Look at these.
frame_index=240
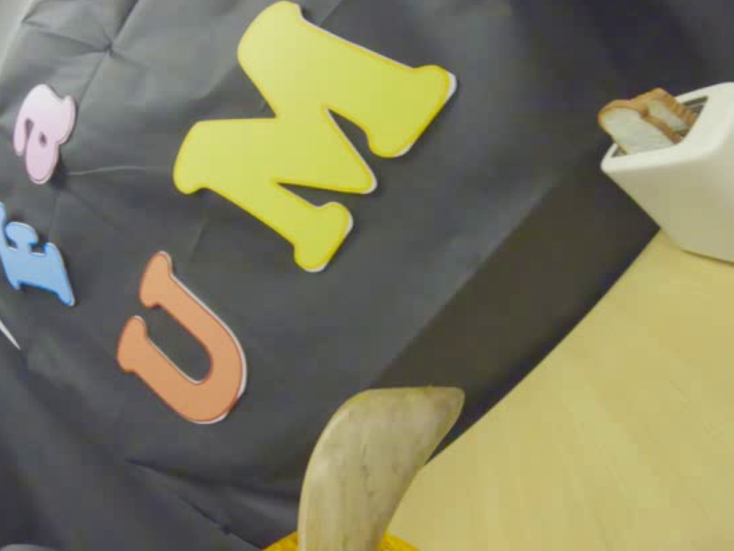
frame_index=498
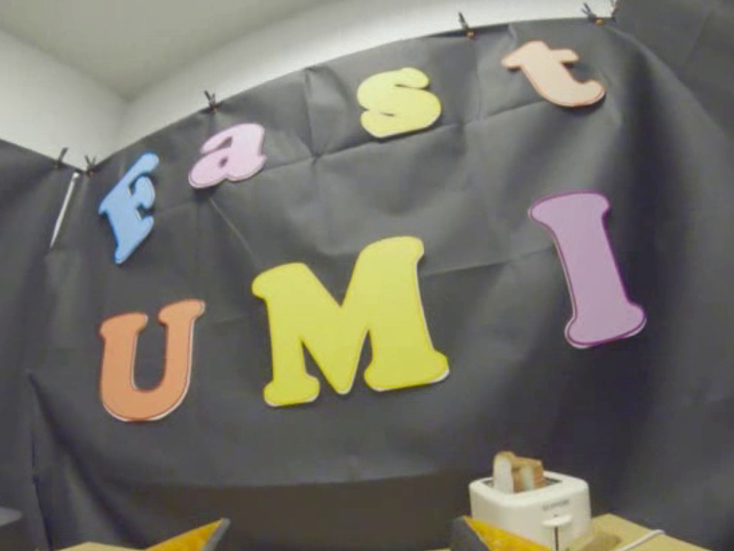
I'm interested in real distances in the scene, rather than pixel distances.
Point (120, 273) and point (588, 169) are 118.9cm apart.
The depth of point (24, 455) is 87.4cm.
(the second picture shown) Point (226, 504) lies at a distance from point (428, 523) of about 40.4cm.
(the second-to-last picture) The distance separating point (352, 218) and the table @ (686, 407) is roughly 48.6cm.
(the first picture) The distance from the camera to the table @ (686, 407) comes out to 31.9cm.
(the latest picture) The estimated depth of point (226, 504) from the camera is 72.5cm.
